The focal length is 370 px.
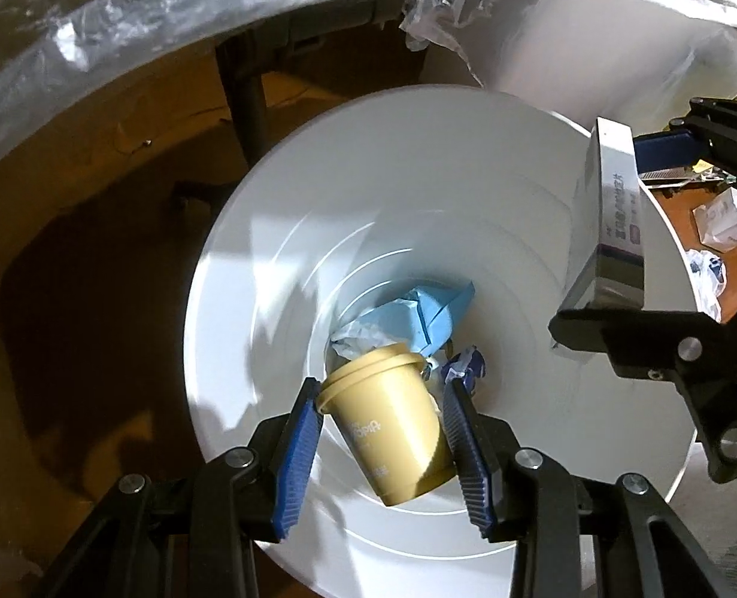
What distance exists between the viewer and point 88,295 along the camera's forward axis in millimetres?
750

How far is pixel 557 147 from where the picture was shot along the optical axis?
0.183 metres

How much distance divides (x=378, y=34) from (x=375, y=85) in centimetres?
29.0

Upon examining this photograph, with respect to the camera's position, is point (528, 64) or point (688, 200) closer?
point (528, 64)

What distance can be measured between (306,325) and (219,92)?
3.375ft

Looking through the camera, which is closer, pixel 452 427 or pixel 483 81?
pixel 452 427

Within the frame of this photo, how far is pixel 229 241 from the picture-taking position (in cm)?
14.8

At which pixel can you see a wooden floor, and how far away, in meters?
[86, 272], 0.764 meters

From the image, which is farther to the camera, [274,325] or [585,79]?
[585,79]

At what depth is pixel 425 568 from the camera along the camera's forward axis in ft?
0.480

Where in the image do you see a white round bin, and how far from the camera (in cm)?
(278, 248), 18.7 cm

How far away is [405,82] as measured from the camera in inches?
40.84

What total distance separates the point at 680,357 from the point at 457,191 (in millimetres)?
200

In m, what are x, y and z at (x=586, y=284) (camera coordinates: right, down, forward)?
(0.062, -0.004, 0.092)

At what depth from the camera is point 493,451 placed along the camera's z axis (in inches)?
3.02

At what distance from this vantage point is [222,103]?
92.7 centimetres

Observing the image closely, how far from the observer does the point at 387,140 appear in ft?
0.612

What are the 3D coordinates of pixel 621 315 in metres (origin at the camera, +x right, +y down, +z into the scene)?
(0.065, 0.004, 0.079)

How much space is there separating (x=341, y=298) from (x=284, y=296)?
0.324 feet

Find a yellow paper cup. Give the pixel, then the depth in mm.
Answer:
[385, 427], 90 mm
